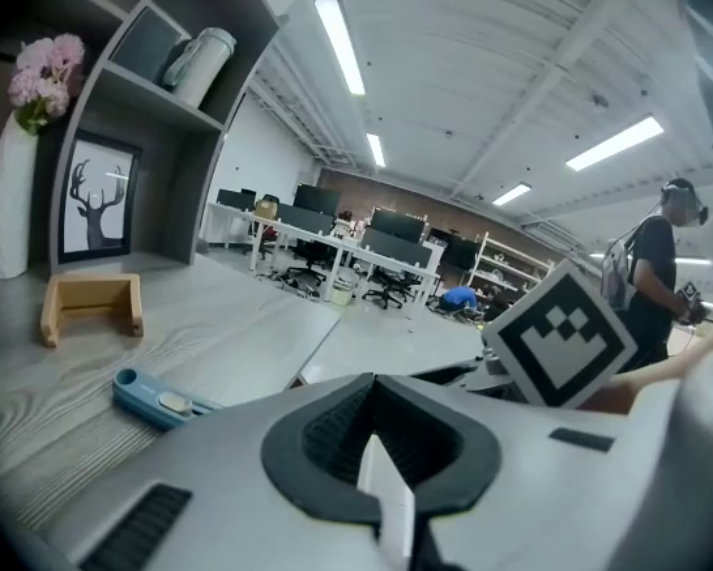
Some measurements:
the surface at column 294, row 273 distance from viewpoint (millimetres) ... 2970
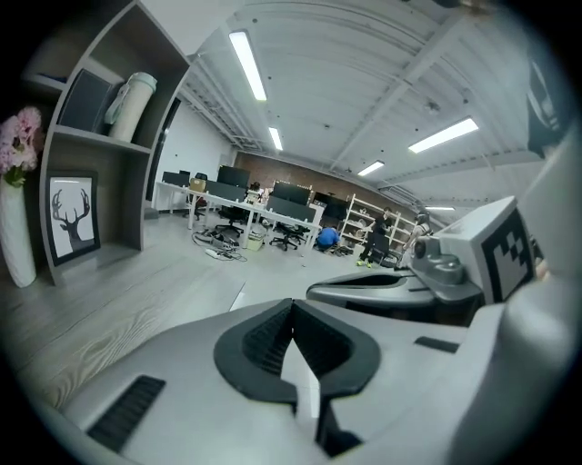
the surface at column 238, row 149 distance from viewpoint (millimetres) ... 4460
